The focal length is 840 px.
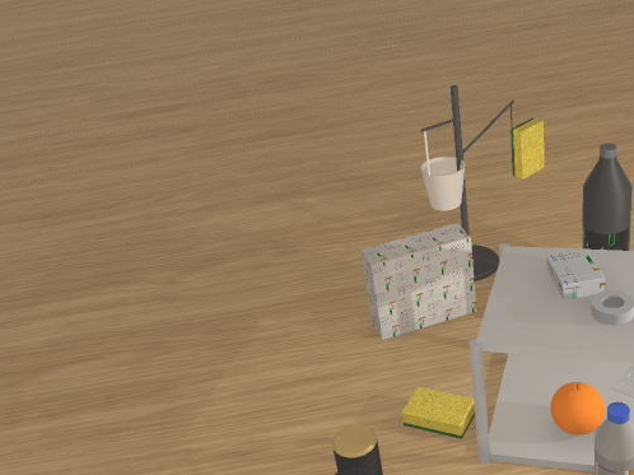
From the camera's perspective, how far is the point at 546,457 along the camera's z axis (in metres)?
1.26

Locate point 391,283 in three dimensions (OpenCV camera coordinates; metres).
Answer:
(0.138, 0.085, 1.556)

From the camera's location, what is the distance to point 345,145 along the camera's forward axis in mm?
2443

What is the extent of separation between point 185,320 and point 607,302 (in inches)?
36.08

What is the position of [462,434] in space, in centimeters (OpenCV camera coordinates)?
(23.7, 32.1, 134.4)

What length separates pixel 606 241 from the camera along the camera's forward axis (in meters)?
1.53

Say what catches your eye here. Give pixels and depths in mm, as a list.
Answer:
- sponge (527, 148): 1741 mm

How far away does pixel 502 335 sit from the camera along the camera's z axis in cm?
118.8

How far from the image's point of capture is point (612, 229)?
151.2 centimetres

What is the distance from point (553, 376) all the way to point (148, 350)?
800 mm

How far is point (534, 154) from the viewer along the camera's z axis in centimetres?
176.1

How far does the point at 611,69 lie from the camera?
2.65 meters

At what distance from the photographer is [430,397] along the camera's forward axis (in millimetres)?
1398
